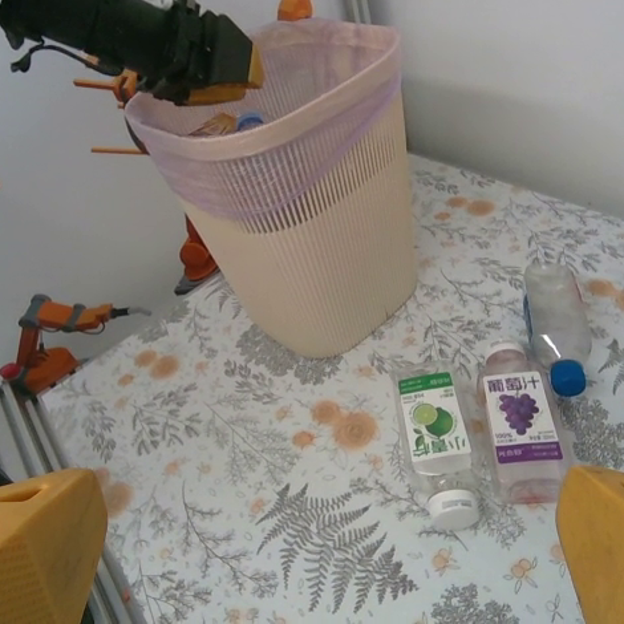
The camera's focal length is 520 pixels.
Edge to edge, the blue-cap bottle at (555, 319) spans two inches.
The direct distance between the grape-label bottle at (519, 425) and the lime-label bottle at (433, 432) works out to three inches.
